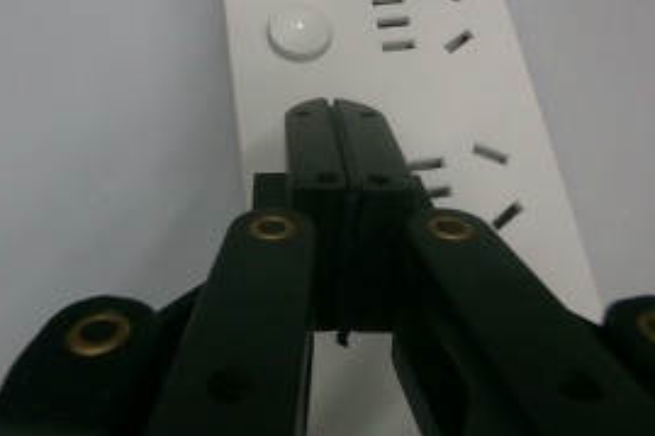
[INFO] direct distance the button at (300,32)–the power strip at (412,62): 0.03 m.
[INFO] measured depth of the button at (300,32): 0.12 m.
